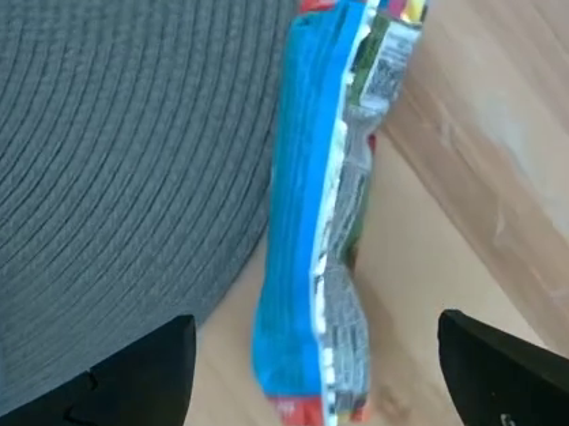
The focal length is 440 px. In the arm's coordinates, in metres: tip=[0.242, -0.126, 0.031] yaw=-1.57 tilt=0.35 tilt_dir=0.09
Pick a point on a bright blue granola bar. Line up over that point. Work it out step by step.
Bright blue granola bar: pixel (321, 232)
Where the gripper would land: (311, 319)
Offset right in the image ≈ 0.003 m
Offset up in the image ≈ 0.024 m
Image right, in the arm's axes = (cos(yaw), sin(yaw)) = (cos(-1.57), sin(-1.57)) = (0.001, -1.000)
Image up, in the arm's axes = (-sin(yaw), cos(yaw)) = (1.000, 0.001)
Move = offset right × image right + offset up × image up = 0.003 × (0.001, -1.000) + 0.024 × (1.000, 0.001) = (0.024, -0.003) m
New position = tip + move = (0.242, -0.126) + (0.024, -0.003) = (0.266, -0.129) m
Distance to move = √(0.024² + (-0.003)²) = 0.024 m
Lined up already (within 0.02 m)? 0.024 ≥ 0.02, so no
